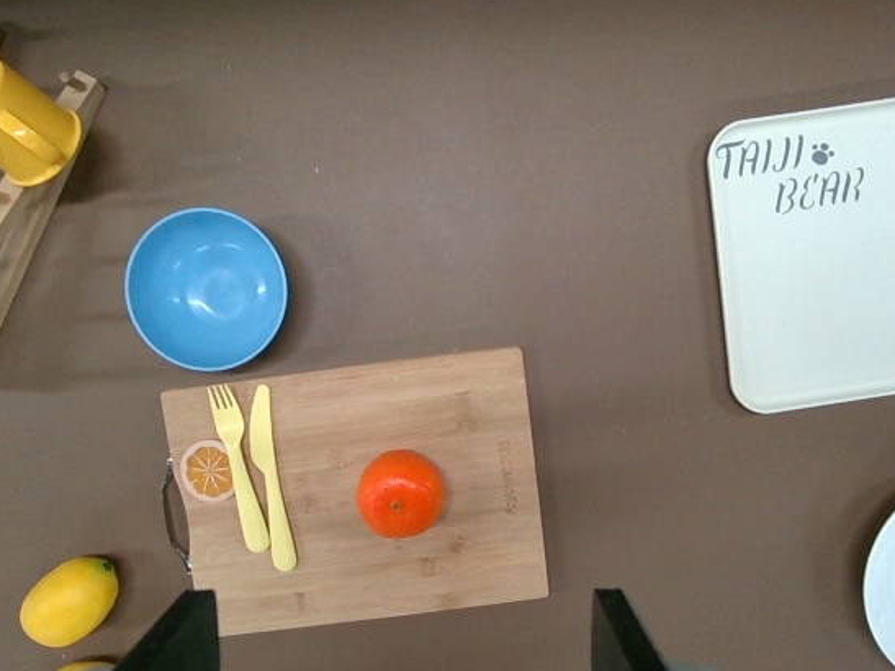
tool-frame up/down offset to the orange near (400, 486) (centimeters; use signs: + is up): -7
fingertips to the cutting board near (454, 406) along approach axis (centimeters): 41
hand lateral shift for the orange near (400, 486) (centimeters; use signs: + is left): +3
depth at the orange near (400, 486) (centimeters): 52
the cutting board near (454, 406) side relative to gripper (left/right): right
